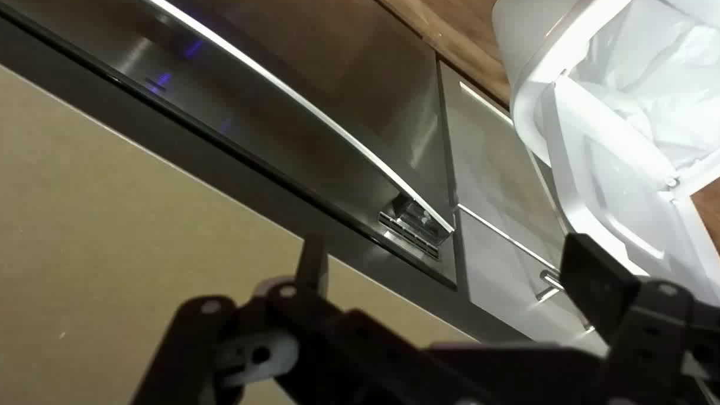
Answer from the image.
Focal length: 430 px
Input: depth of the surface at 110,156
(in millimeters) Tell me briefly.
Output: About 277 mm from the camera.
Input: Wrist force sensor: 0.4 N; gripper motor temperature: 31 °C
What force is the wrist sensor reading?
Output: The wrist force sensor reads 0.4 N.
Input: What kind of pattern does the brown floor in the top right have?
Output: Wood grain
Input: Depth of the tan-brown countertop at 102,242 from the viewer in millimeters? Tell me briefly.
Output: Roughly 315 mm from the viewpoint.
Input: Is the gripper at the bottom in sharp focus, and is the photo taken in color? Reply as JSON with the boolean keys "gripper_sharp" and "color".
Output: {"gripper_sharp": false, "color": true}
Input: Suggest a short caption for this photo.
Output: Tilted gripper view of a kitchen
